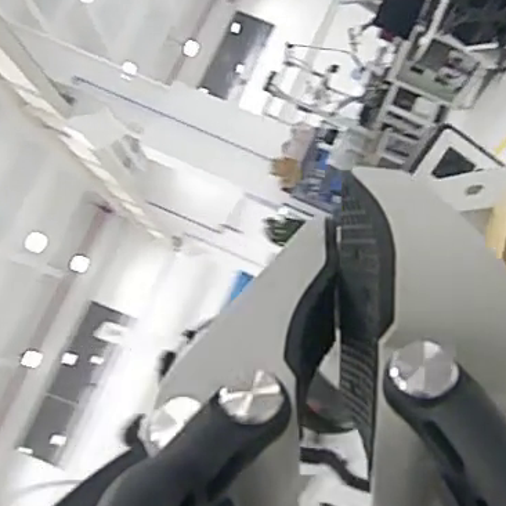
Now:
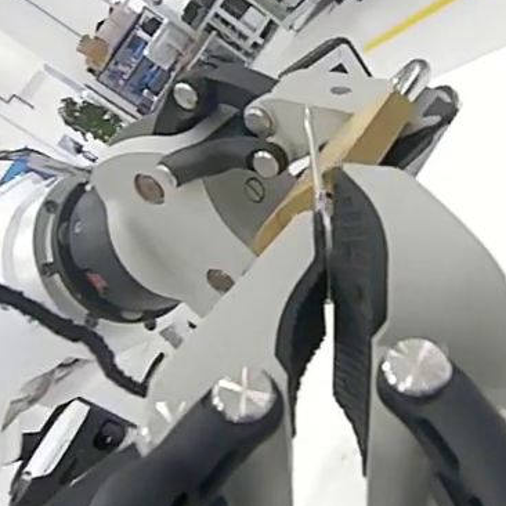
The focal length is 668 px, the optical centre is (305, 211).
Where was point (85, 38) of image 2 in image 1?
[275, 160]
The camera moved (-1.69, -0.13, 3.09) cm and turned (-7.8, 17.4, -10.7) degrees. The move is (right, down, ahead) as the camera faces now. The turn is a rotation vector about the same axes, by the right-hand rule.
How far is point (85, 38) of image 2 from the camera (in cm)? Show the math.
In image 1: (275, 160)
Lens distortion: small
With the camera's turn undone = (275, 160) rotated by (7.8, -17.4, 10.7) degrees = (80, 36)
Disparity in x = 80 - 85 = -5 px, too small to triangulate
Estimated depth: about 499.2 cm
